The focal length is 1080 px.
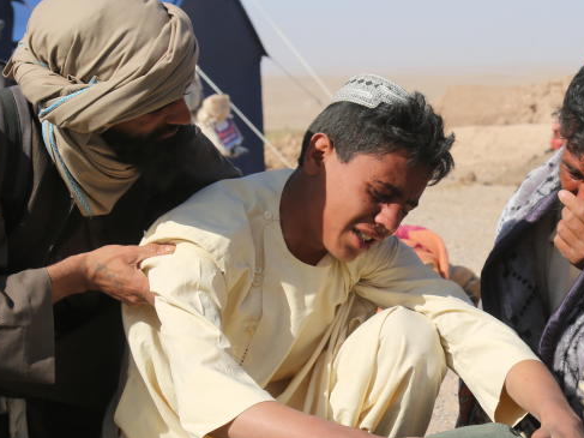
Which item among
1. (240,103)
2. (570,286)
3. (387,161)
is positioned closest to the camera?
(387,161)

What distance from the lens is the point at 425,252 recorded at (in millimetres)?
4542

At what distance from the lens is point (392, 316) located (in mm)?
2692

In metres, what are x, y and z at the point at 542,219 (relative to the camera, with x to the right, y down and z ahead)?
(0.73, 0.00, 3.12)

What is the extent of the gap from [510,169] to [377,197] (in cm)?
1162

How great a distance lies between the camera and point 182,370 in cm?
235

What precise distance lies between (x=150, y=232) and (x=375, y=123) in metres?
0.61

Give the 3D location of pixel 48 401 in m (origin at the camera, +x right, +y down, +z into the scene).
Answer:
(-0.64, 0.48, 2.89)

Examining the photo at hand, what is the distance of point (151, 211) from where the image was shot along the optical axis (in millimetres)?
3002

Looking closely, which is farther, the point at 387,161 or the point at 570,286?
the point at 570,286

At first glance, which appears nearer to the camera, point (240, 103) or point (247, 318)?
point (247, 318)

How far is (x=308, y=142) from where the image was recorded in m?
2.64

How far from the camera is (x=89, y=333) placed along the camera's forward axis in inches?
112

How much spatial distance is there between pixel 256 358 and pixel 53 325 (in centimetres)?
49

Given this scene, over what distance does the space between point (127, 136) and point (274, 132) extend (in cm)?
1994

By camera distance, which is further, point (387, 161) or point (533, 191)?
point (533, 191)

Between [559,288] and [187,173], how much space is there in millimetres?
1111

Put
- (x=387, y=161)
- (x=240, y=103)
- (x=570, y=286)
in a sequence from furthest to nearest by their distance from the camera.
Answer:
(x=240, y=103), (x=570, y=286), (x=387, y=161)

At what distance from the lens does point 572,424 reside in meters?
2.45

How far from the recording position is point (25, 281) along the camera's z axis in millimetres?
2519

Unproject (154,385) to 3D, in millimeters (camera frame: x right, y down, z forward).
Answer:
(-324, 392, 2561)

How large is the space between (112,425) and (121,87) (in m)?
0.86

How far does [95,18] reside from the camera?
258 cm
